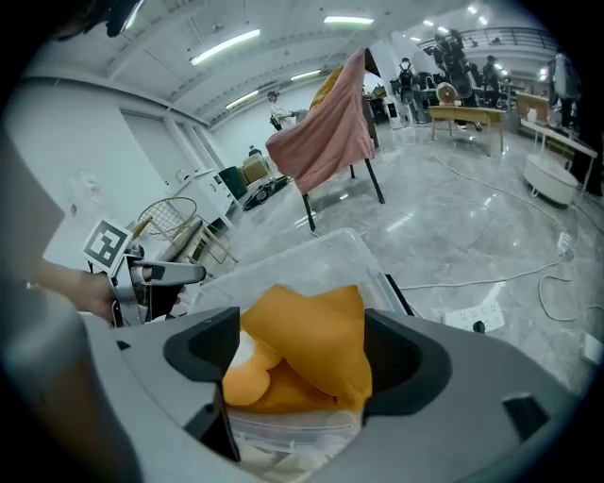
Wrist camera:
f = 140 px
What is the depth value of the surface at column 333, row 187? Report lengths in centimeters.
127.1 centimeters
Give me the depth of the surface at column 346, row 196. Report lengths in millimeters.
1049 millimeters
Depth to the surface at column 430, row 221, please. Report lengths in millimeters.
559 millimeters
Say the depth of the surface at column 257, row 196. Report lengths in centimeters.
187.8 centimeters
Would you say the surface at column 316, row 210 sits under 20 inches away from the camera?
No
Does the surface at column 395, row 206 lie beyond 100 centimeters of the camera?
No
